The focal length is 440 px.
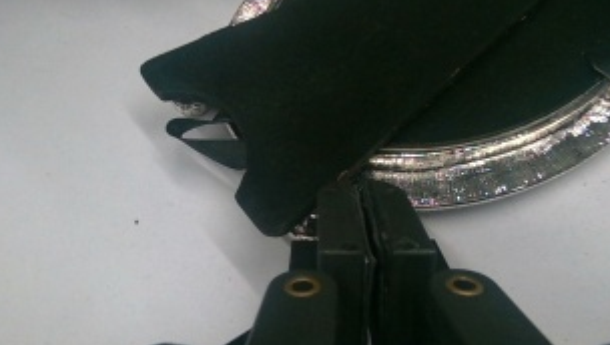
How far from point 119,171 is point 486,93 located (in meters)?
0.11

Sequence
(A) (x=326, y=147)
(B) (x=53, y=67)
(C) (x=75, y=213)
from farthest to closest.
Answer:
1. (B) (x=53, y=67)
2. (C) (x=75, y=213)
3. (A) (x=326, y=147)

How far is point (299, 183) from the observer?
0.09 metres

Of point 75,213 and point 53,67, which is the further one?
point 53,67

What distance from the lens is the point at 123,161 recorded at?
0.13m

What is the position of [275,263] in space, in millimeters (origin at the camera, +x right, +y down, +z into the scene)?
(-7, 24, 112)

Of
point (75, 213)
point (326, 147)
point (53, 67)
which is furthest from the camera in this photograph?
point (53, 67)

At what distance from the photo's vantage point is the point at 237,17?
0.509ft

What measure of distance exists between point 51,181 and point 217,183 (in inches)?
1.94

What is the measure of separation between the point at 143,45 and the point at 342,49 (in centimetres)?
7.3

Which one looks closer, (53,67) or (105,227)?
(105,227)

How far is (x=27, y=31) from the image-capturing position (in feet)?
0.54

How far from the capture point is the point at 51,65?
15.4cm

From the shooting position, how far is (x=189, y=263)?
0.11 meters

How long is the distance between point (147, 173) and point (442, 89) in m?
0.09

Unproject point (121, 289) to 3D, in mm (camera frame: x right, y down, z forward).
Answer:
(-47, 30, 111)

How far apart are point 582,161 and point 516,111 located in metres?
0.02

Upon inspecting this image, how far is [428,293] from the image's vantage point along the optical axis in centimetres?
6.5

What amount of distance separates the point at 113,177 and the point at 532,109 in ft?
0.40

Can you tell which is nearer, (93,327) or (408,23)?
(93,327)

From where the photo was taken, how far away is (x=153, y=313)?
0.11 metres

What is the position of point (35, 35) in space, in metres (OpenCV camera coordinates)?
(-0.097, -0.050, 0.162)

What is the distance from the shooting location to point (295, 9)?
140 mm
